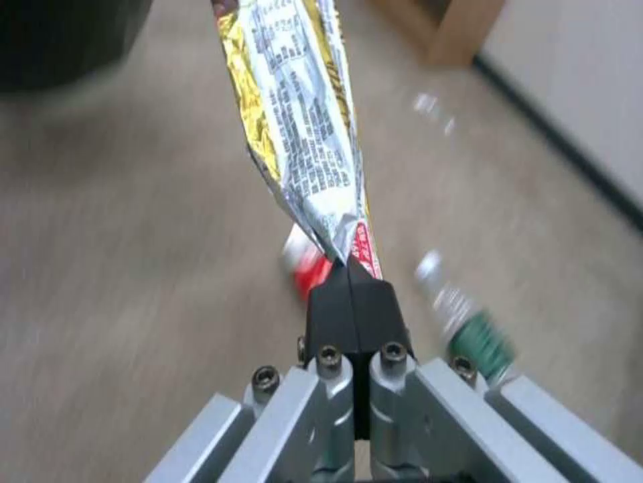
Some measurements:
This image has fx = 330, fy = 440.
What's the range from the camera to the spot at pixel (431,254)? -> Approx. 56.4 cm.
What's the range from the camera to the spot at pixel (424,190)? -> Approx. 66.5 cm.
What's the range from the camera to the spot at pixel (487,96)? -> Approx. 114.1 cm.
